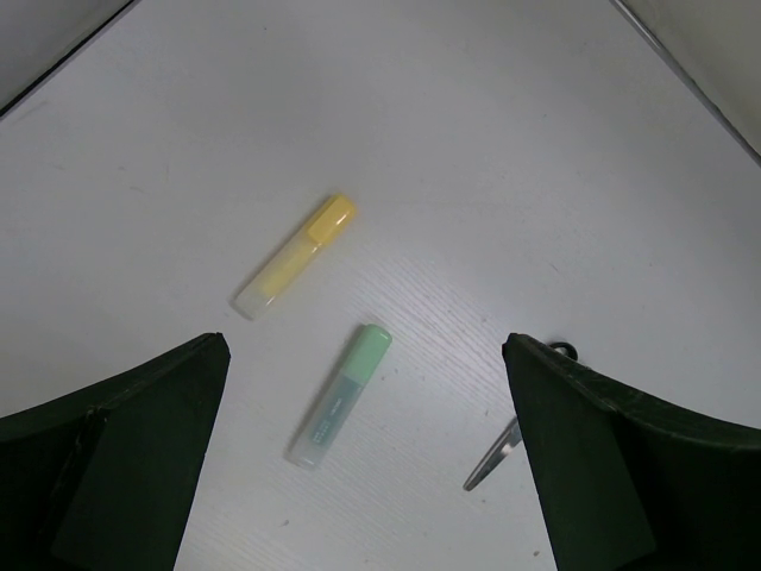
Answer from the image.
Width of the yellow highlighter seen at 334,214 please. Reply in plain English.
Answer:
Something like 2.3 centimetres.
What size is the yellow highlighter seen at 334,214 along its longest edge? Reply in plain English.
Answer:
Roughly 11.8 centimetres at its longest.
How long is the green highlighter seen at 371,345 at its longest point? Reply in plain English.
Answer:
I'd say 11.9 centimetres.
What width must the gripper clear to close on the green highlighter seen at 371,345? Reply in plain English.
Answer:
Close to 2.3 centimetres.
